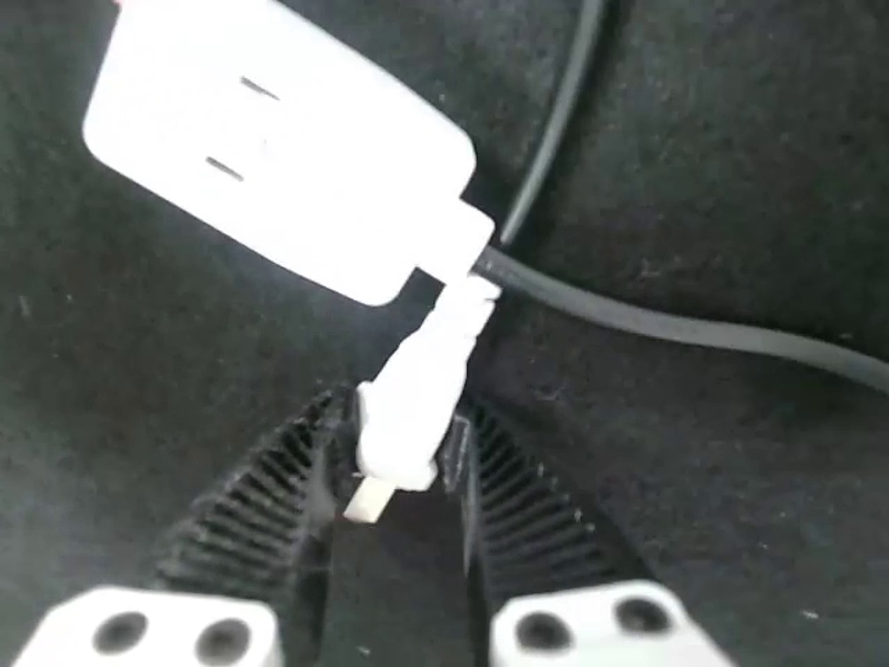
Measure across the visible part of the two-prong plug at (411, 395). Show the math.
Actual size ≈ 1.6 cm
Endpoints: (371, 382), (453, 410)
Apparent size = √((453 − 371)² + (410 − 382)²) = 87 px
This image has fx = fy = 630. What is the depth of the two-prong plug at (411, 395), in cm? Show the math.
Depth = focal length × actual size ÷ apparent size = 630 × 1.6 ÷ 87 = 11.6 cm
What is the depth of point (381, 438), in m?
0.11
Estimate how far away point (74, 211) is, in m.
0.11
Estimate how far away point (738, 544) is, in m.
0.13
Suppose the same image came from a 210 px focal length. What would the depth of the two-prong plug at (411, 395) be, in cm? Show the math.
Depth = focal length × actual size ÷ apparent size = 210 × 1.6 ÷ 87 = 3.9 cm
